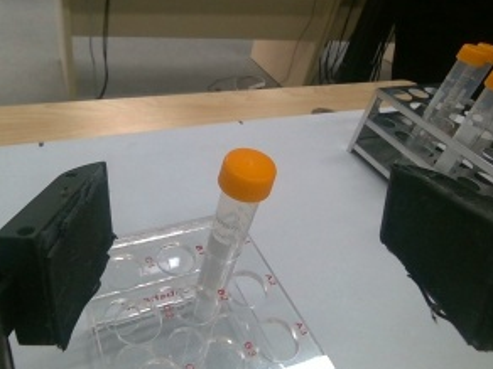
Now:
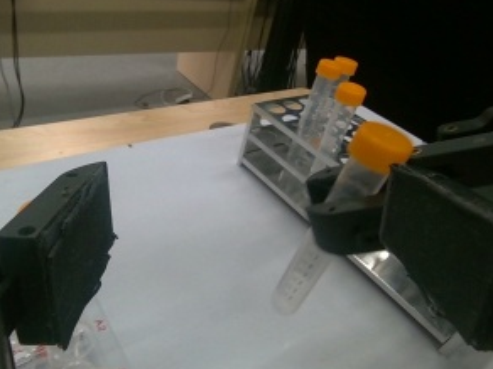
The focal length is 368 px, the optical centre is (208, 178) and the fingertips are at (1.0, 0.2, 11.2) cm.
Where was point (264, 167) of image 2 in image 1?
[377, 155]
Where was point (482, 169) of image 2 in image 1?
out of view
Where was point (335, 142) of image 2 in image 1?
[477, 132]
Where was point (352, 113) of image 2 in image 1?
out of view
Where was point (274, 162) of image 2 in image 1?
[392, 150]
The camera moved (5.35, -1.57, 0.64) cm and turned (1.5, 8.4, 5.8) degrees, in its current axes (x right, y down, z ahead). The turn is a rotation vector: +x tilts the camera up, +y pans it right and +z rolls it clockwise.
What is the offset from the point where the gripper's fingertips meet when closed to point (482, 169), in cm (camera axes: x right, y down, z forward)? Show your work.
In image 1: out of view, so can't triangulate
Depth by eye ≈ 15.0 cm
Right of the camera = (x − centre x) × depth ÷ focal length = (482 − 208) × 15.0 ÷ 368 = 11.2 cm
Down from the camera = (y − centre y) × depth ÷ focal length = (169 − 178) × 15.0 ÷ 368 = -0.4 cm
Offset = (right, down, depth) − fingertips = (11.2, -0.4, 15.0) − (1.0, 0.2, 11.2) = (10.2, -0.6, 3.8) cm
Between the fingers? no
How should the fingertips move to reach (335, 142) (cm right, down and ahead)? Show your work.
In image 1: (477, 132)
Lens distortion: small
With the camera's turn undone = (477, 132) rotated by (-1.5, -8.4, -5.8) degrees = (396, 123)
Disparity in x = 396 − 335 = 61 px
Pixels from centre = 396 − 208 = 188 px
Depth = (focal length × move right − pixels from centre × move ahead) ÷ disparity = (368 × 5.35 − 188 × 0.64) ÷ 61 = (1968.8 − 120.32) ÷ 61 = 1848.48 ÷ 61 = 30.3 cm
Right of the camera = (x − centre x) × depth ÷ focal length = (335 − 208) × 30.3 ÷ 368 = 10.5 cm
Down from the camera = (y − centre y) × depth ÷ focal length = (142 − 178) × 30.3 ÷ 368 = -3.0 cm
Offset = (right, down, depth) − fingertips = (10.5, -3.0, 30.3) − (1.0, 0.2, 11.2) = (9.5, -3.2, 19.1) cm
Between the fingers? no
